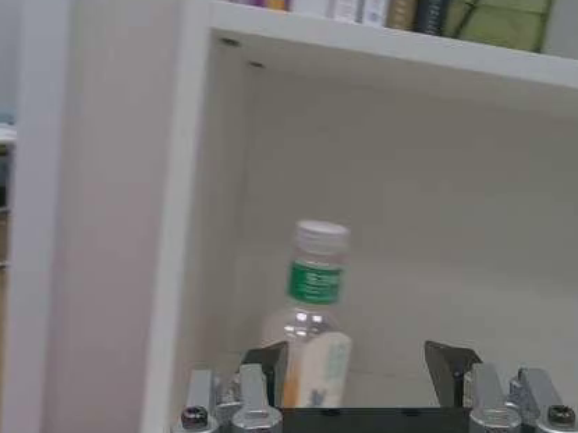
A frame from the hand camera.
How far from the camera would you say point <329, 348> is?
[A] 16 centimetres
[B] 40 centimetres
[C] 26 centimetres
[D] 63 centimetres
B
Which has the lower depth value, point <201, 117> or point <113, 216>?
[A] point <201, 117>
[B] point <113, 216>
A
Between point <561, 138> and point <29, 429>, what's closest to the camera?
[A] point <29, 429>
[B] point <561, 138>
B
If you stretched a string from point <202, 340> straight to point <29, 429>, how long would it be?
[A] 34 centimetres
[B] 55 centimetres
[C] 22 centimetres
A
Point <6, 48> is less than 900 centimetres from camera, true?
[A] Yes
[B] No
A
